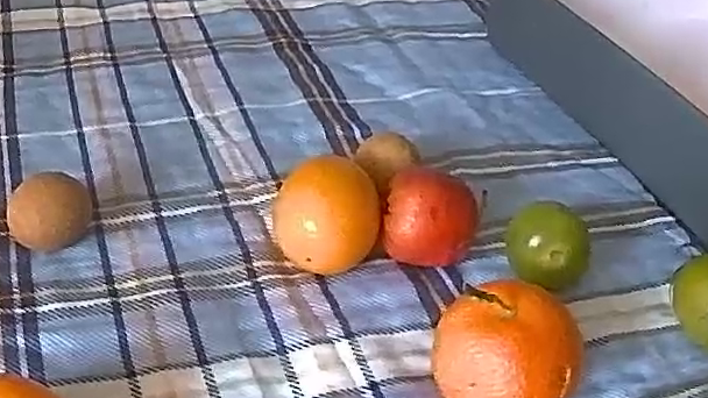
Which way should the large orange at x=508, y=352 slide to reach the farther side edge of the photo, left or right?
Left.
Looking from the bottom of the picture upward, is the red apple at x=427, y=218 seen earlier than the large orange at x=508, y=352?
No.
